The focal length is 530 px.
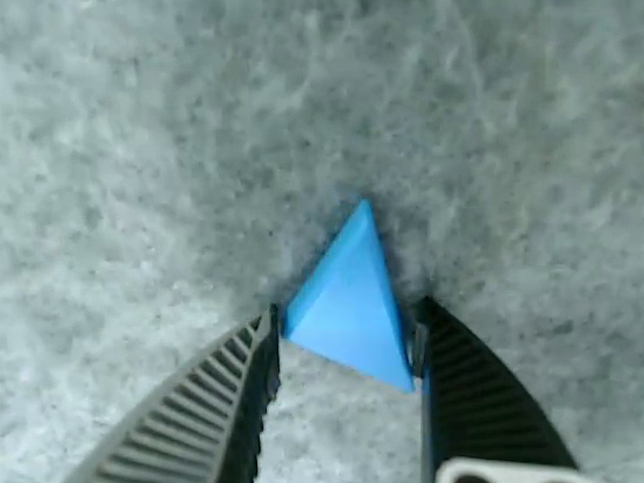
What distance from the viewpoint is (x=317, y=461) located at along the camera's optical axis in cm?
15.3

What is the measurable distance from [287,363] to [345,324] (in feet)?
0.076

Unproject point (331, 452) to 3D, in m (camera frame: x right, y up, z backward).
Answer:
(0.003, -0.060, -0.151)

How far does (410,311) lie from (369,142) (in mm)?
44

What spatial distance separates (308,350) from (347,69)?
0.213ft

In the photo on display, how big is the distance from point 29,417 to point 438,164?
0.122 meters

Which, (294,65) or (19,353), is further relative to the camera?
(19,353)

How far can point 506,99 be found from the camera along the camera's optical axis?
9.2 centimetres

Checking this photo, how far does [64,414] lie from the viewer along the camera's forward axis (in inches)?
5.48

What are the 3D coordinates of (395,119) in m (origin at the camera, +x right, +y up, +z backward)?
(0.013, 0.021, -0.093)

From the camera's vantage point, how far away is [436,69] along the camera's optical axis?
0.089 metres

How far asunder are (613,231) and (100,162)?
10.2 cm

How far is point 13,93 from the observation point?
3.45 inches

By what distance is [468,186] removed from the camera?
0.102 m

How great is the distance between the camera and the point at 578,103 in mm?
94

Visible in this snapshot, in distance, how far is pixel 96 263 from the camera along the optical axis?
0.359ft

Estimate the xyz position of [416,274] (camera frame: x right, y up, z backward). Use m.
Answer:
(0.021, -0.007, -0.115)

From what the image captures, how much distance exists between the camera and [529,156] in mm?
99

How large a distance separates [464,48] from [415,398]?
0.088 metres

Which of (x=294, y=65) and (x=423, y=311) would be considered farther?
(x=423, y=311)
